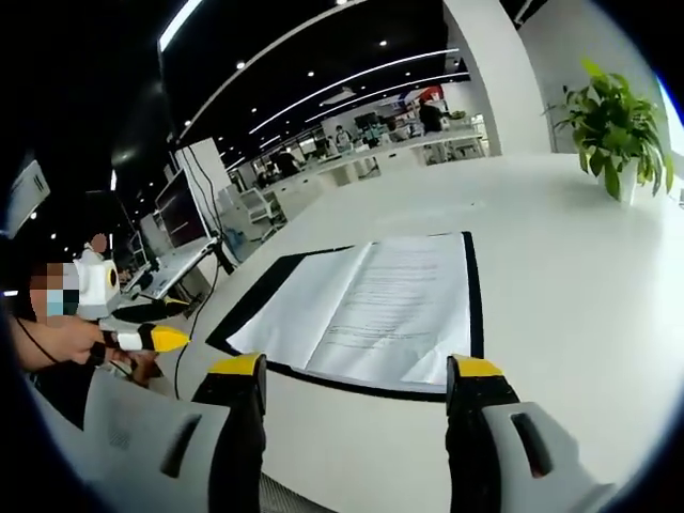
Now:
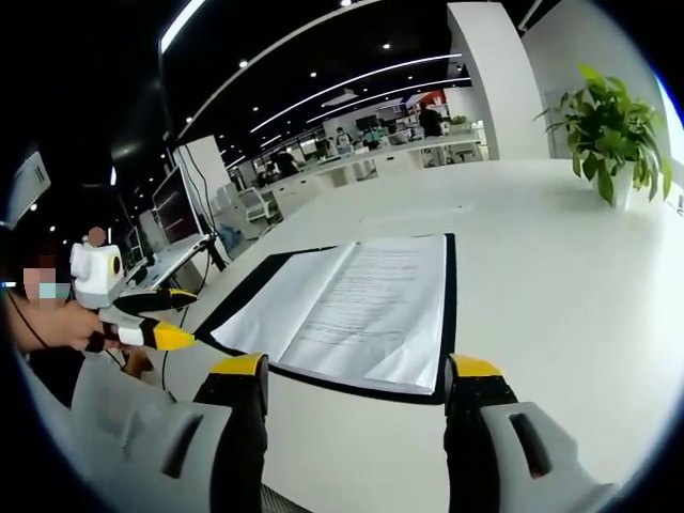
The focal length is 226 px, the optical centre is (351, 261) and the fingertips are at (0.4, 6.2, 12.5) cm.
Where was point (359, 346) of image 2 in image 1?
[391, 349]
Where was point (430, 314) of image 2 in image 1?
[458, 315]
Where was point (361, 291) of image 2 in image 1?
[385, 292]
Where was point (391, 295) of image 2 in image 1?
[416, 296]
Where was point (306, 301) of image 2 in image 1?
[327, 305]
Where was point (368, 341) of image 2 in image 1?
[399, 343]
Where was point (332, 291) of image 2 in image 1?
[354, 293]
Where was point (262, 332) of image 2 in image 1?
[283, 338]
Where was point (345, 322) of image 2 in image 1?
[372, 324]
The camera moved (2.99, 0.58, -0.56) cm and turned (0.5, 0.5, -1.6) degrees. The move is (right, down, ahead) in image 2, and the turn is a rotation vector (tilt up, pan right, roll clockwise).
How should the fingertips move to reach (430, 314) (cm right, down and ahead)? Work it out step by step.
Match in image 1: (458, 315)
Lens distortion: too large to triangulate
Depth by eye ≈ 24.3 cm
Right of the camera ≈ 9.1 cm
Down from the camera ≈ 6.1 cm
From the fingertips = (right, down, depth) − fingertips = (9.1, 6.1, 24.3) − (0.4, 6.2, 12.5) = (8.7, -0.1, 11.8) cm
Would closing now pinch that exact spot? no
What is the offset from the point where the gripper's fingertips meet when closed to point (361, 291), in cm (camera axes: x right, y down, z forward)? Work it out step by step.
Match in image 1: (385, 292)
Lens distortion: small
Corrected for the turn = (385, 292) rotated by (-0.5, -0.5, 1.6) degrees = (382, 295)
Parallax in x = 382 − 361 = 21 px
Pixels from centre = 382 − 351 = 31 px
Depth = (focal length × move right − pixels from centre × move ahead) ÷ parallax = (226 × 2.99 − 31 × (-0.56)) ÷ 21 = (675.74 − (-17.36)) ÷ 21 = 693.1 ÷ 21 = 33.0 cm
Right of the camera = (x − centre x) × depth ÷ focal length = (361 − 351) × 33.0 ÷ 226 = 1.5 cm
Down from the camera = (y − centre y) × depth ÷ focal length = (291 − 261) × 33.0 ÷ 226 = 4.4 cm
From the fingertips = (right, down, depth) − fingertips = (1.5, 4.4, 33.0) − (0.4, 6.2, 12.5) = (1.1, -1.8, 20.5) cm
Would closing now pinch that exact spot? no
